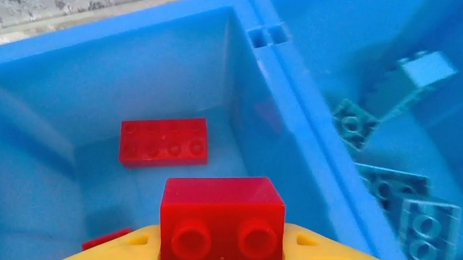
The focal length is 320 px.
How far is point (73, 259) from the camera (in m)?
0.070
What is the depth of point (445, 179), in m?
0.245
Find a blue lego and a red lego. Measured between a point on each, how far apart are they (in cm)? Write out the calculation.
Blue lego: pixel (355, 125), depth ≈ 24.1 cm
Red lego: pixel (221, 224), depth ≈ 7.3 cm
Difference in the image plane ≈ 10.8 cm
Depth difference = 24.1 - 7.3 = 16.8 cm
Distance = sqrt(difference in the image plane^2 + depth difference^2) = sqrt(10.8^2 + 16.8^2) = 20.0 cm
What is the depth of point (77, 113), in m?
0.208
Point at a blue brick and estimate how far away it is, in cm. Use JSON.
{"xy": [425, 221], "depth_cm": 19.8}
